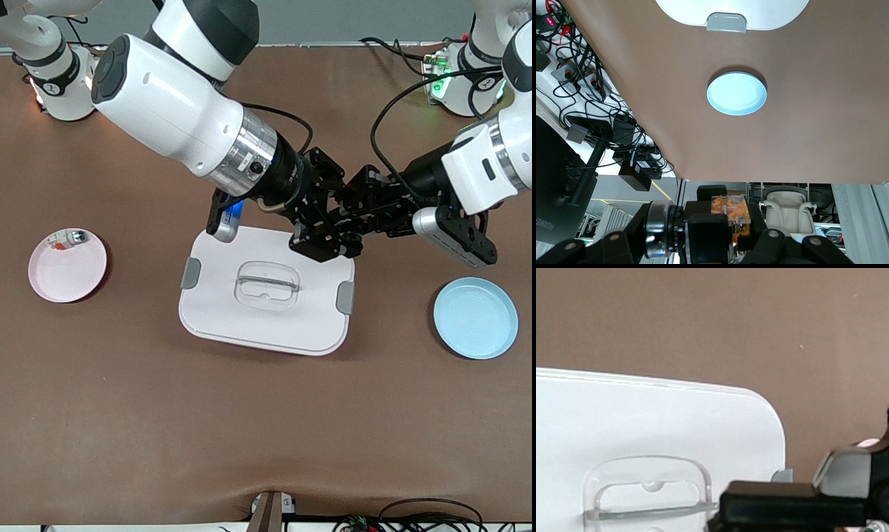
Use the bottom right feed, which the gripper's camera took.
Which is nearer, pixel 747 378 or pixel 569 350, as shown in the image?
pixel 569 350

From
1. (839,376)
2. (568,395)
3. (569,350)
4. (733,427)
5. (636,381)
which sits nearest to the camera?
(568,395)

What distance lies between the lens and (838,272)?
0.844 meters

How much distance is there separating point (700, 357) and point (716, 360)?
0.024m

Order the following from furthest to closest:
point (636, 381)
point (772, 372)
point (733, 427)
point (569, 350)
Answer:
point (772, 372) → point (569, 350) → point (733, 427) → point (636, 381)

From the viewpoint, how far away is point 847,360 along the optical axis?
0.838 m

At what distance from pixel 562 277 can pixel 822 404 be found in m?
0.417

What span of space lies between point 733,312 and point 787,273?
12.6 cm

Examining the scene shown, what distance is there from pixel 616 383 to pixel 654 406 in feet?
0.133

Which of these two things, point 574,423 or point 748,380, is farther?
point 748,380

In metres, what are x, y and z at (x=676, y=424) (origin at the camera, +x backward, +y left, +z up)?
(-0.482, 0.033, -0.024)

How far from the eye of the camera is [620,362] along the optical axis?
2.039 feet

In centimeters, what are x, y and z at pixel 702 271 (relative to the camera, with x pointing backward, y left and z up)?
(-69.6, 1.1, 17.0)

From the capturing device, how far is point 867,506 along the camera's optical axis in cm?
12.7

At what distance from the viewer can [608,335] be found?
2.026ft

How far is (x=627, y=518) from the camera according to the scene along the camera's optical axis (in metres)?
0.445

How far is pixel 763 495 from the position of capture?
0.132 meters

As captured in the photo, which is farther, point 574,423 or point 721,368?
point 721,368

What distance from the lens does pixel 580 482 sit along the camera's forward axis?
0.429m

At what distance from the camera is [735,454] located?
1.687 ft

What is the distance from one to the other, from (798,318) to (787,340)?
45mm

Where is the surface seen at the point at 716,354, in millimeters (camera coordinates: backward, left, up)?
(-696, -7, 61)

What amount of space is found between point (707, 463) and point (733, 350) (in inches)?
10.02
